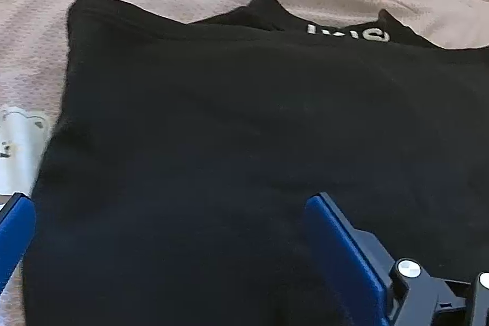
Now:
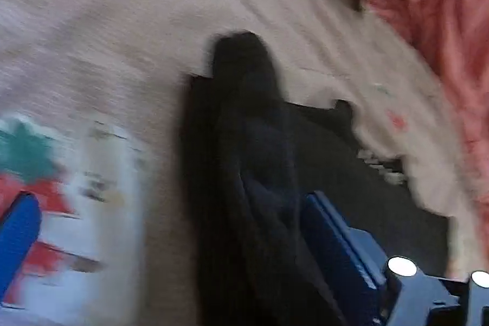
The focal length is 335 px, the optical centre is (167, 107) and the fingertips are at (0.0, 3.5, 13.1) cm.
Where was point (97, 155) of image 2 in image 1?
[5, 129]
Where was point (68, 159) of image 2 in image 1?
out of view
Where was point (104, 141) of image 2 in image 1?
[6, 119]
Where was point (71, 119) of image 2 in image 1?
out of view
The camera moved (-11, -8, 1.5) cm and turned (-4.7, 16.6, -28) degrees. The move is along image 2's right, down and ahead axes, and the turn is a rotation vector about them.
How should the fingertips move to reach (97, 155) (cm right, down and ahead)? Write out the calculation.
In image 1: (5, 129)
Lens distortion: too large to triangulate
Depth ≈ 13.8 cm
Right of the camera = (x − centre x) × depth ÷ focal length = (97 − 167) × 13.8 ÷ 335 = -2.9 cm
Down from the camera = (y − centre y) × depth ÷ focal length = (155 − 107) × 13.8 ÷ 335 = 2.0 cm
From the fingertips = (right, down, depth) − fingertips = (-2.9, 2.0, 13.8) − (0.0, 3.5, 13.1) = (-2.9, -1.5, 0.7) cm
Between the fingers? maybe
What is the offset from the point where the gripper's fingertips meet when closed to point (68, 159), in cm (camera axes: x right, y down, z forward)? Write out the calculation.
In image 1: out of view, so can't triangulate
Depth ≈ 13.1 cm
Right of the camera = (x − centre x) × depth ÷ focal length = (68 − 167) × 13.1 ÷ 335 = -3.9 cm
Down from the camera = (y − centre y) × depth ÷ focal length = (159 − 107) × 13.1 ÷ 335 = 2.0 cm
From the fingertips = (right, down, depth) − fingertips = (-3.9, 2.0, 13.1) − (0.0, 3.5, 13.1) = (-3.9, -1.5, 0.0) cm
Between the fingers? maybe
